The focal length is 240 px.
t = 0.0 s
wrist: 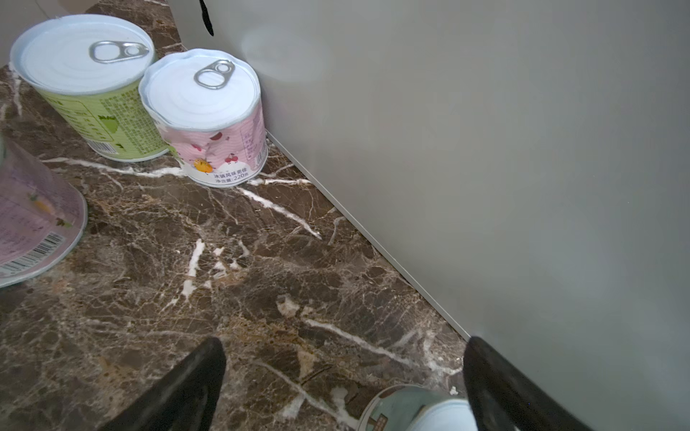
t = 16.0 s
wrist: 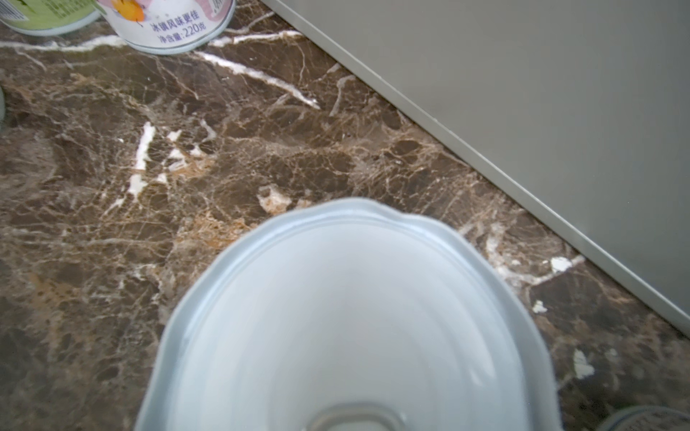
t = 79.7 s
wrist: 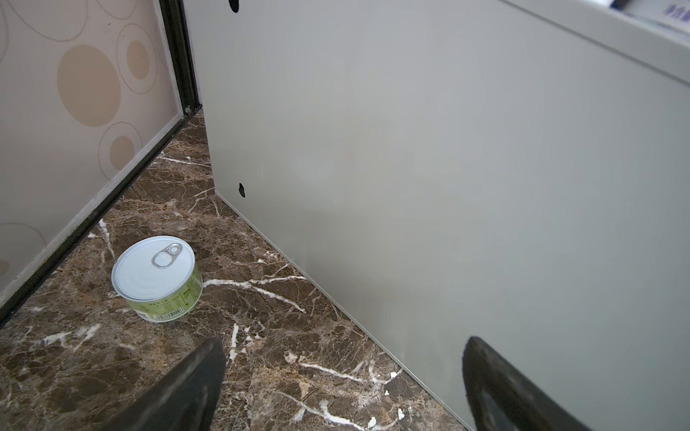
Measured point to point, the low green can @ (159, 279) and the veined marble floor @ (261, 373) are 15 cm apart.
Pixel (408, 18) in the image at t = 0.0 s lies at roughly 9 cm from the camera.
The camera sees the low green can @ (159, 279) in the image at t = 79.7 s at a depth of 26 cm.
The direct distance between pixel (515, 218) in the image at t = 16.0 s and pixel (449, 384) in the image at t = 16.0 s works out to 9 cm.
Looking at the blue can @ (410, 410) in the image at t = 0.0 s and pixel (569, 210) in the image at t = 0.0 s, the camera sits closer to pixel (569, 210) in the image at t = 0.0 s.
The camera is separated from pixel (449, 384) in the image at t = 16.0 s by 7 cm.
